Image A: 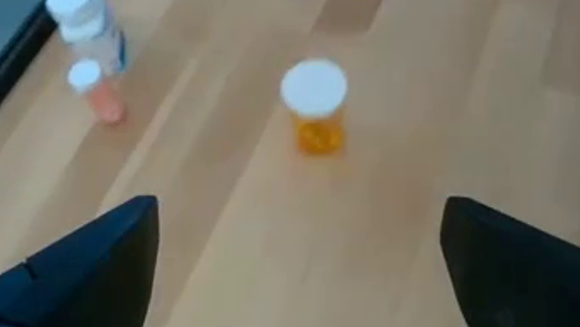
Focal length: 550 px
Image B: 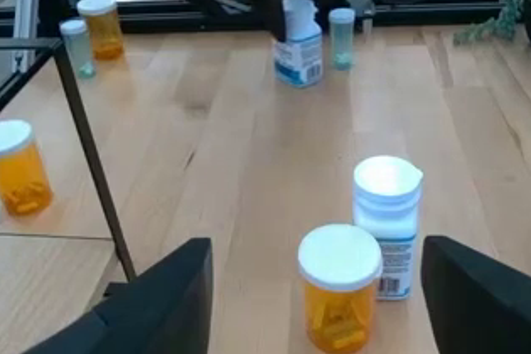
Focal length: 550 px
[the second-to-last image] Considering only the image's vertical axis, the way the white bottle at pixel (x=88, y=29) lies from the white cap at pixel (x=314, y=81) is up.
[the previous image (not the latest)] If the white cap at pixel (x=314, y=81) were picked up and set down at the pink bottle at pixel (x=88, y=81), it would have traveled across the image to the left.
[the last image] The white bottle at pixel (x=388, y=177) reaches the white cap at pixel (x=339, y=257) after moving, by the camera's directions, 0.031 metres to the left, 0.042 metres down and 0.025 metres back.
